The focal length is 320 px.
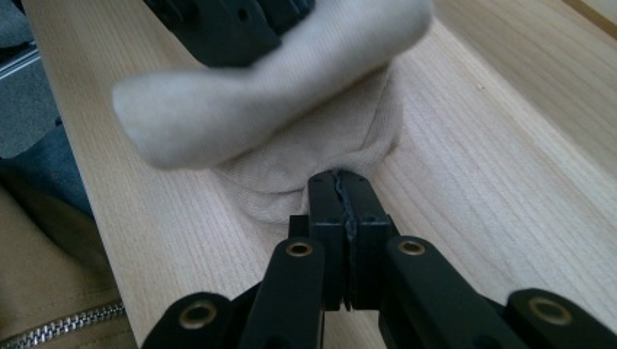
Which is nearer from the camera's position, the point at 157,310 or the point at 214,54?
the point at 214,54

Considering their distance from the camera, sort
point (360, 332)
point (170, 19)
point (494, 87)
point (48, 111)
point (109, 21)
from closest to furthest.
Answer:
point (170, 19)
point (360, 332)
point (494, 87)
point (109, 21)
point (48, 111)

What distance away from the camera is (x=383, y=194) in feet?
0.382

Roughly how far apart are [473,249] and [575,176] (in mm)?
45

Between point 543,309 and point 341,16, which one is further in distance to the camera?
point 341,16

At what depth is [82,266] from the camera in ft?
0.570

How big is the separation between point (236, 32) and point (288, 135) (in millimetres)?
43

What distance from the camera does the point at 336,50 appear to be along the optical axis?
0.257 ft

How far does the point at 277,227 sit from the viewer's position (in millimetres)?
110

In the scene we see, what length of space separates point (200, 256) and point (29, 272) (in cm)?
11.1

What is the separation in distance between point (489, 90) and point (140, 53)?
6.25 inches

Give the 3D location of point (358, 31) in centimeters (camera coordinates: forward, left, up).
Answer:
(7.8, -1.3, 3.6)

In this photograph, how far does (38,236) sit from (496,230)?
0.226m

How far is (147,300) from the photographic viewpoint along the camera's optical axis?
115 millimetres

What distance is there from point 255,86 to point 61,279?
16.0 centimetres

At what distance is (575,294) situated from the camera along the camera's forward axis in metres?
0.099

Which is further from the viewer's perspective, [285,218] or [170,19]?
[285,218]

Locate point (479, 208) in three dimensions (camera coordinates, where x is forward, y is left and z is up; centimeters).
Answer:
(11.1, -6.1, -1.2)

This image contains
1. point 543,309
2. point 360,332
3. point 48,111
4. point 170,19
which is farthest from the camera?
point 48,111

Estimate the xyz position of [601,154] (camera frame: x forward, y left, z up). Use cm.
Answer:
(11.1, -10.4, 0.7)

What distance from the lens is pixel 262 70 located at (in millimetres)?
78

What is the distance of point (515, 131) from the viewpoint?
0.118m

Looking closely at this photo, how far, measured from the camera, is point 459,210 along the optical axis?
0.365 ft
